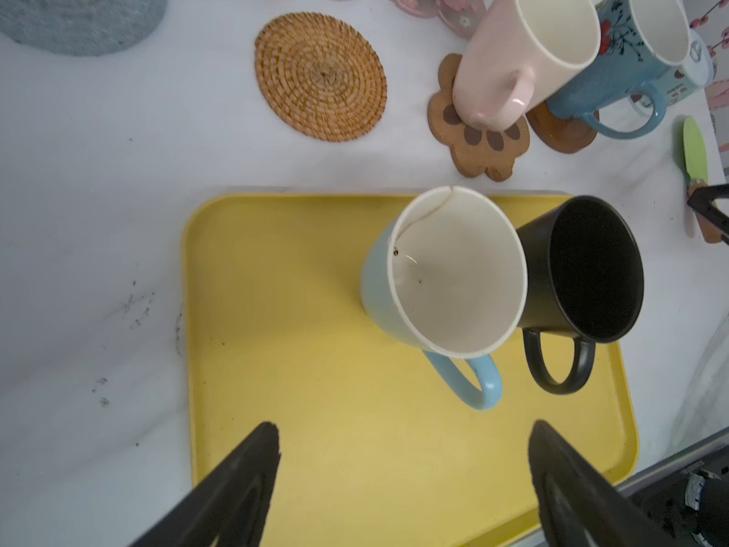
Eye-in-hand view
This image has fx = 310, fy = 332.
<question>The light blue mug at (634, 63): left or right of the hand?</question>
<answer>right</answer>
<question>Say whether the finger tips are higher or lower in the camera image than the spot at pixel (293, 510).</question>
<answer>higher</answer>
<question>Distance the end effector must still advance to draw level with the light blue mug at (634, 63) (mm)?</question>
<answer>242 millimetres</answer>
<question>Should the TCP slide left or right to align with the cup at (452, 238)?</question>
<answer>right</answer>
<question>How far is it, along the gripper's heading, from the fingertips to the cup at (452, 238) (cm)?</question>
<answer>13.0 centimetres</answer>
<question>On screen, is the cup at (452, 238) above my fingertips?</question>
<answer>yes</answer>
